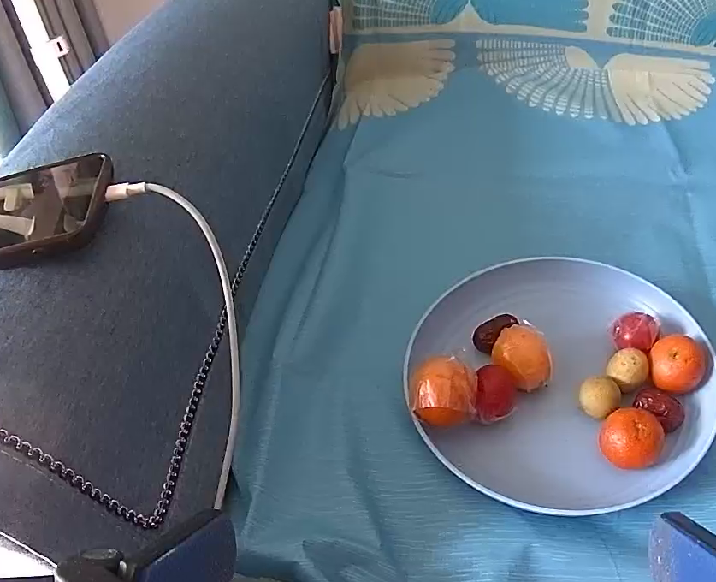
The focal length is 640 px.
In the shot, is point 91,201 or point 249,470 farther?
point 249,470

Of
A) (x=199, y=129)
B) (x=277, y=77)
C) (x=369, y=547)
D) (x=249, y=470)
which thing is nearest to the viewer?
(x=369, y=547)

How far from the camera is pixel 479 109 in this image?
0.633 metres

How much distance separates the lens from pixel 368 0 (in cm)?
67.2

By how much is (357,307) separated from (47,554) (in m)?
0.273

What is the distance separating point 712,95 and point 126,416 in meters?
0.648

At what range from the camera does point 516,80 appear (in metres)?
0.660

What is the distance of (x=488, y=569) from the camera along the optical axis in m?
0.305

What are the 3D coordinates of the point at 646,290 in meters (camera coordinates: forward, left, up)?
(0.404, -0.196, 0.003)

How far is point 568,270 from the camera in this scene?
1.413 ft

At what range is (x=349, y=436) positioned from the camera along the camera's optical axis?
14.83 inches

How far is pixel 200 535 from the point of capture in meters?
0.120

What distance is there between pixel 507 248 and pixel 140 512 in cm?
32.8

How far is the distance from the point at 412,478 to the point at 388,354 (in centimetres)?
9.5

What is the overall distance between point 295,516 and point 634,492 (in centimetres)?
19.0

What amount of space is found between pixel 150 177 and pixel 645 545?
36.2cm

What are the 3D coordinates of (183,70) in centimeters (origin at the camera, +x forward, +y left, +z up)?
(46.7, 13.9, 17.3)

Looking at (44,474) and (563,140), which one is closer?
(44,474)

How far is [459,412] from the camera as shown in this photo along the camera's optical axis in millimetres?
347

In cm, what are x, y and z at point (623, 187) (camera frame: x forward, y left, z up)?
(52.0, -22.9, 9.6)

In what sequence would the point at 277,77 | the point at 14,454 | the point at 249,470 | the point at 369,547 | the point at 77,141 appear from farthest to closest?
the point at 277,77 > the point at 77,141 > the point at 249,470 > the point at 369,547 > the point at 14,454

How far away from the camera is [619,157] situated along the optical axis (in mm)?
548

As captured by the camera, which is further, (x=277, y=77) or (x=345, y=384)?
(x=277, y=77)
